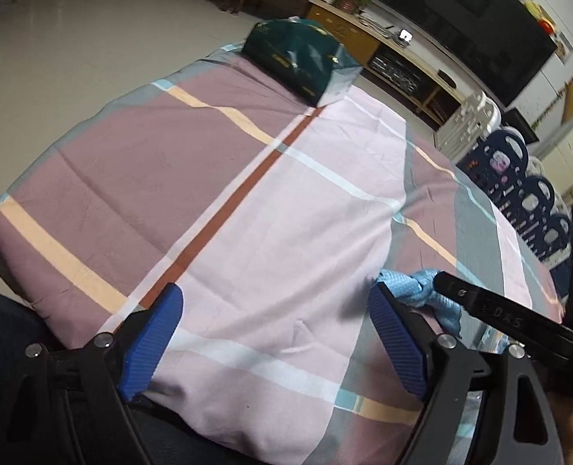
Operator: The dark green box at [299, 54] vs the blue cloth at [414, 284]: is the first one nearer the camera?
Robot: no
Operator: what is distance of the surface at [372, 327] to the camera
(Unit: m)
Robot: The surface at [372, 327] sits about 0.202 m away.
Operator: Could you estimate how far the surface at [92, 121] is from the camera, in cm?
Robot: 18.1 cm, roughly.
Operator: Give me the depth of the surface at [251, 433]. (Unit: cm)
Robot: Around 13.0 cm.
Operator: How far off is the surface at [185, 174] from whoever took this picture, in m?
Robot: 0.201 m, roughly.
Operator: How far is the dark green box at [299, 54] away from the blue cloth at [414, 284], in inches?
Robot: Around 12.3 in.
